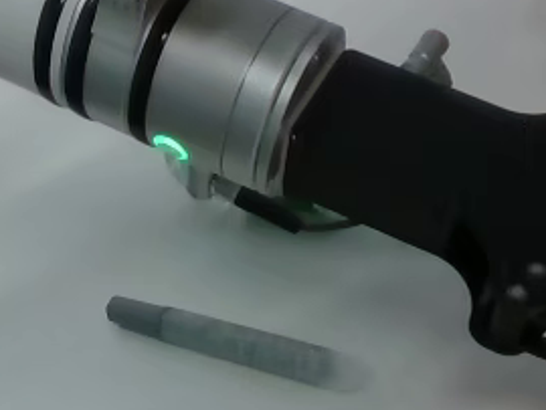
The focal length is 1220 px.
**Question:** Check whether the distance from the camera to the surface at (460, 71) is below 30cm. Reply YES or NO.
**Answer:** NO.

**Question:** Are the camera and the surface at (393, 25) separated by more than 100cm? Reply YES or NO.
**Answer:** NO.

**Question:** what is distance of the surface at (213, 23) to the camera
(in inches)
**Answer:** That's 14.5in.

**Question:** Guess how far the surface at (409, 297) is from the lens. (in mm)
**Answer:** Roughly 486mm.

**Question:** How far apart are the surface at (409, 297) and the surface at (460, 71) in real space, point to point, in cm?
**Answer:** Around 16.2cm, point to point.

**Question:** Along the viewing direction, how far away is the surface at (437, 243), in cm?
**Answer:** 36.4cm, roughly.

